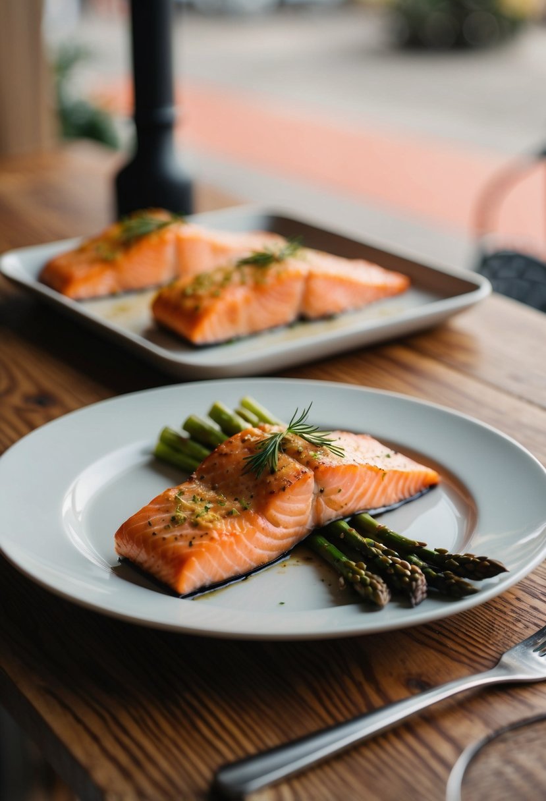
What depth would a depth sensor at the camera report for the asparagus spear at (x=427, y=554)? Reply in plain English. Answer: Maybe 65.3 centimeters.
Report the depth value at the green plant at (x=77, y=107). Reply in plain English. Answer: Looks like 281.2 centimeters.
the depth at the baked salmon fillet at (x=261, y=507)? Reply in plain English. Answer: Depth: 66.8 centimeters.
